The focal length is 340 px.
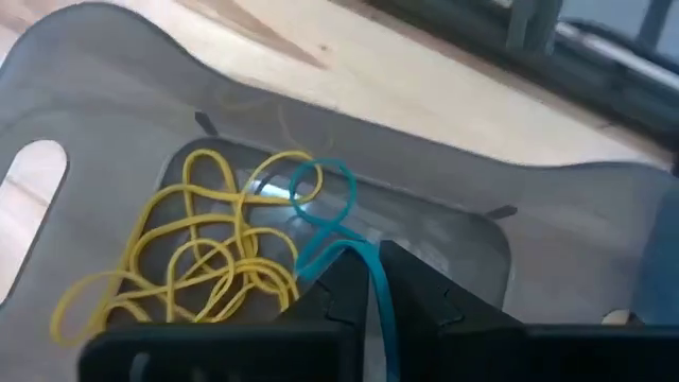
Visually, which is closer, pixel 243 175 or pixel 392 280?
pixel 392 280

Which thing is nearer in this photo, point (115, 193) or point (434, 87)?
point (115, 193)

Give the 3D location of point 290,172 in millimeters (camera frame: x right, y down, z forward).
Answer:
(-26, -11, 175)

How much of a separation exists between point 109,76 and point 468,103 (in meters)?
0.190

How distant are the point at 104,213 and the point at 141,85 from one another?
68 mm

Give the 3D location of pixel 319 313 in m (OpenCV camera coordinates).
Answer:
(-0.004, 0.021, 0.062)

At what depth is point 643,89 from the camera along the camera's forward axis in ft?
0.579

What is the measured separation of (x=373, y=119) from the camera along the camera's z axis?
18.3 cm

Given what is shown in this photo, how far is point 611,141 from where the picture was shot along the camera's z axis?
0.619ft

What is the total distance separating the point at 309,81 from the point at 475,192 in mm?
106

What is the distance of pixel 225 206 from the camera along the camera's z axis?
16.9cm

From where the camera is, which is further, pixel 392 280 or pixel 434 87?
pixel 434 87

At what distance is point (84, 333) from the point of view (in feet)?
0.509

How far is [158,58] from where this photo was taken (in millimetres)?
182

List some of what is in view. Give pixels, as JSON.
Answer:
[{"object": "teal band", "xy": [338, 216]}]

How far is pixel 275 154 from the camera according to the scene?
0.176m

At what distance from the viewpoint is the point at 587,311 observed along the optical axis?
171mm

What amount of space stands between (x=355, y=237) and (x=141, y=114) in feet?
0.414
